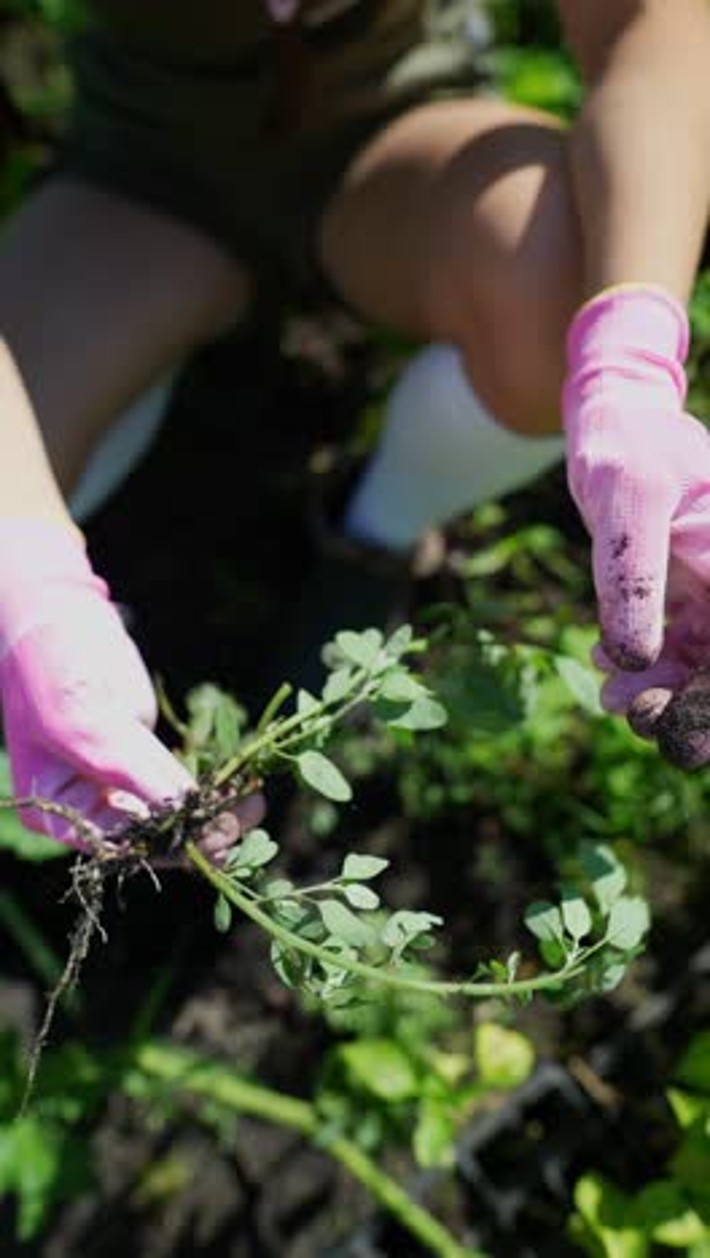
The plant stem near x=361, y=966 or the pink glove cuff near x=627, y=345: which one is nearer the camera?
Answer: The plant stem.
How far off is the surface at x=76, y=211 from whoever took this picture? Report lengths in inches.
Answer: 69.1 in.
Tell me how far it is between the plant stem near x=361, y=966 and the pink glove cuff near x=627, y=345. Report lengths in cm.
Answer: 42.3 cm.
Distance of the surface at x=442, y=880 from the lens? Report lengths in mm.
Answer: 1863 mm.
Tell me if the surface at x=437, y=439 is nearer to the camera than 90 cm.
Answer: No.
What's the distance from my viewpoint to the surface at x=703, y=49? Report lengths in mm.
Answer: 1490 mm.
